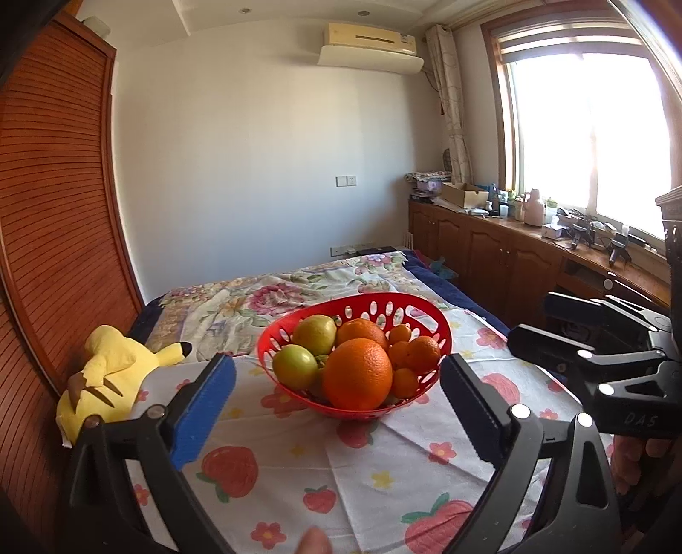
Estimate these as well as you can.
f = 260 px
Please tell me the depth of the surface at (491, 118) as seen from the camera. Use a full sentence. The range from the camera to the surface at (491, 118) is 1.44 m.
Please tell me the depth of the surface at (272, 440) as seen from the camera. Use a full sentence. The range from the camera to the surface at (272, 440) is 0.28 m.
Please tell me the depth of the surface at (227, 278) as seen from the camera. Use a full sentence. The range from the camera to the surface at (227, 278) is 2.10 m.
